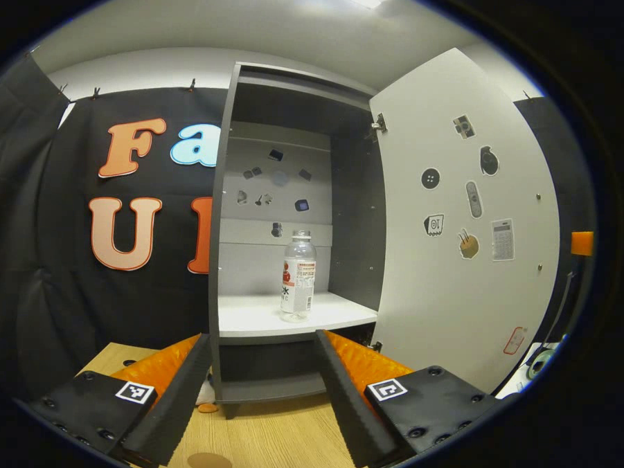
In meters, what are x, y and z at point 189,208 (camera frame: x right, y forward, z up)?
(-0.444, 0.713, 0.108)

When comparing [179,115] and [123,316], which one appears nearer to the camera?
[123,316]

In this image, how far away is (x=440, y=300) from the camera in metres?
0.326

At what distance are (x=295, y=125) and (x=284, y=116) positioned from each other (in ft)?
0.277

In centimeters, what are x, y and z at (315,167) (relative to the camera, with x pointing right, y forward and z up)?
(2.0, 74.7, 26.1)

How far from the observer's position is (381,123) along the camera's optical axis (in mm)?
481

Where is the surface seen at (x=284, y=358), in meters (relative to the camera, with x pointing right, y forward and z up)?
(-0.056, 0.549, -0.411)

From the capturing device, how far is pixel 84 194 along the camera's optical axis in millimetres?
527

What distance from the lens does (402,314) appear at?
1.299 ft

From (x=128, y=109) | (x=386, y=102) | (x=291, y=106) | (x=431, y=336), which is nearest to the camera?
(x=431, y=336)

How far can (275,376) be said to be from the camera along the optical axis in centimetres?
44.5

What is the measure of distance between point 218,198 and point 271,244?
0.334 meters

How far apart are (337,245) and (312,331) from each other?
0.360m

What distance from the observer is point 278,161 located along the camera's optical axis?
69.3 cm

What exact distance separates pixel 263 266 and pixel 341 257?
236mm

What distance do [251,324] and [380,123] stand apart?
597 mm

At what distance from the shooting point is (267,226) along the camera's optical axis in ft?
2.111

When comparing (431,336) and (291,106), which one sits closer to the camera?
(431,336)

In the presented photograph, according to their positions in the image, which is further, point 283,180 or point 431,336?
point 283,180

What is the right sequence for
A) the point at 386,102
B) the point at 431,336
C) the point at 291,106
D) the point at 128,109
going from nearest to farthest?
the point at 431,336, the point at 386,102, the point at 291,106, the point at 128,109

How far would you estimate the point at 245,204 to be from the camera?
0.637 m

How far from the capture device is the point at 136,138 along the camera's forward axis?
0.648m

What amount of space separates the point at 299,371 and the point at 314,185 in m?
0.648
